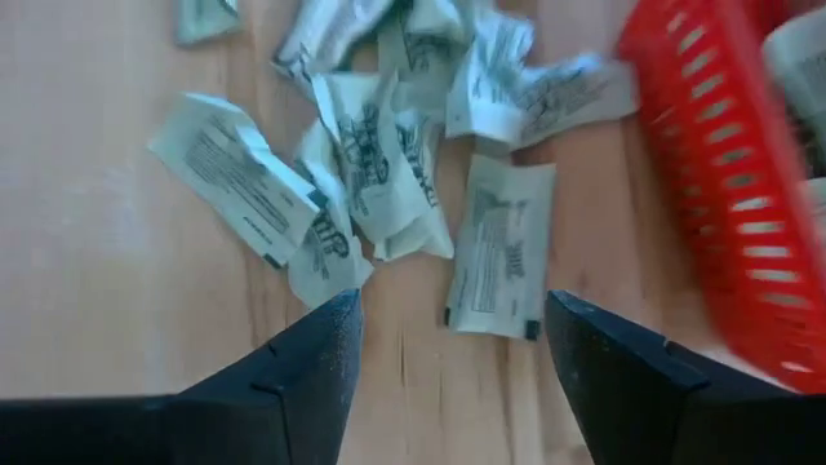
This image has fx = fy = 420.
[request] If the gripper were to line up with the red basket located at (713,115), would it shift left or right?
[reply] Right
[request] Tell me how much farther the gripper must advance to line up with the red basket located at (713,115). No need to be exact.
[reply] 3 centimeters
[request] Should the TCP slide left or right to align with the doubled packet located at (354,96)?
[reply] Left
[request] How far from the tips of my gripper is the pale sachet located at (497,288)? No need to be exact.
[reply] 4 centimeters
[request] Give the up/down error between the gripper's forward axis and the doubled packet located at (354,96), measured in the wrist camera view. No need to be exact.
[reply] 5 centimeters up
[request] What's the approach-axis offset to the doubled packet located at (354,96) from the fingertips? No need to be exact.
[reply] 5 centimeters
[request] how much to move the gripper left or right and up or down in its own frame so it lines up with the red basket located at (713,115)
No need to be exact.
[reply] 7 centimeters right and 5 centimeters up
